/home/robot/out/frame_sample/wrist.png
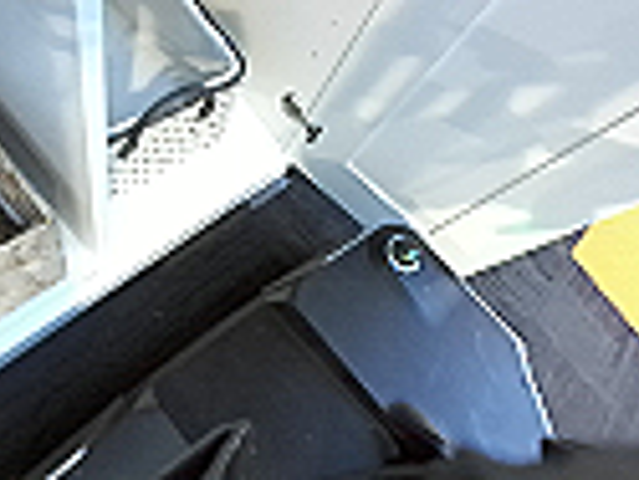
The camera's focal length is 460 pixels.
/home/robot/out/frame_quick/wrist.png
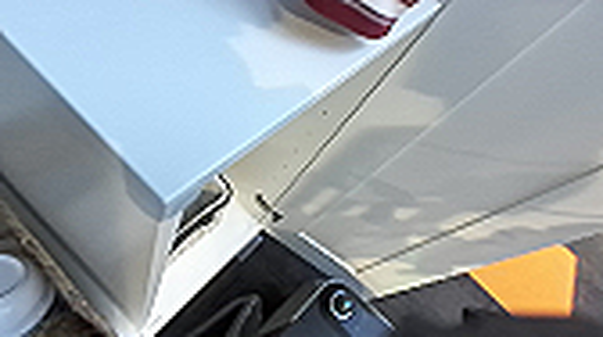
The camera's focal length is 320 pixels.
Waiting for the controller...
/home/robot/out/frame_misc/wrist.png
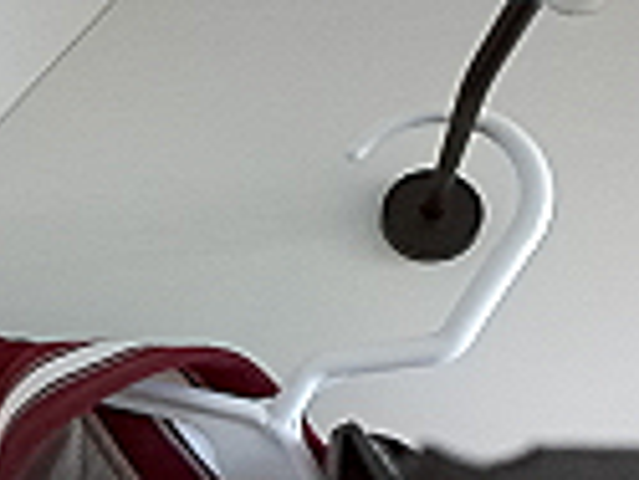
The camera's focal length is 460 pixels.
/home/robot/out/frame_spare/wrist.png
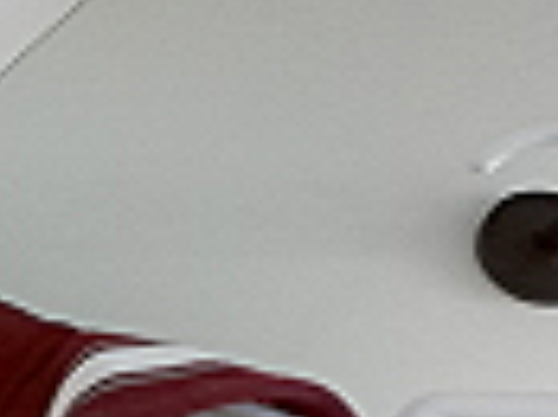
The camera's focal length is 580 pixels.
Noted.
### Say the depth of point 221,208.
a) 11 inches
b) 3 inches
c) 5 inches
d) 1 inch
a

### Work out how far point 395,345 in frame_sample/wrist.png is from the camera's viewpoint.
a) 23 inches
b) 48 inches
a

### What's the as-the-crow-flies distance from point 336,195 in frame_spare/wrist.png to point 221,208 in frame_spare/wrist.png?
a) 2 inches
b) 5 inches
a

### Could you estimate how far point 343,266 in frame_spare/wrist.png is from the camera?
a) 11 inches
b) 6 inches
a

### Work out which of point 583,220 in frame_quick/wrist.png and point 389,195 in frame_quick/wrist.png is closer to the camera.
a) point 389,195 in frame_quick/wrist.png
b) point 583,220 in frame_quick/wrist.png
b

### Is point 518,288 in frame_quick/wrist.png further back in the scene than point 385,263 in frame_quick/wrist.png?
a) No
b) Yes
b

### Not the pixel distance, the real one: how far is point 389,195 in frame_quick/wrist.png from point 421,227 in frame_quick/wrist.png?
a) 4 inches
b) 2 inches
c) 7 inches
a

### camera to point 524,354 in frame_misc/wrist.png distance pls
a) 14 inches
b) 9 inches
b

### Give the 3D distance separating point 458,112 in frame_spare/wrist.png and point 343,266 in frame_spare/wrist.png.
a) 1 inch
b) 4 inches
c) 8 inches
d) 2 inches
b

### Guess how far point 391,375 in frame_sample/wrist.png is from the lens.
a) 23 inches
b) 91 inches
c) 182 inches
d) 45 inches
a

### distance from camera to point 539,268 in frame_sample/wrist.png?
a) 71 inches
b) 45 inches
b

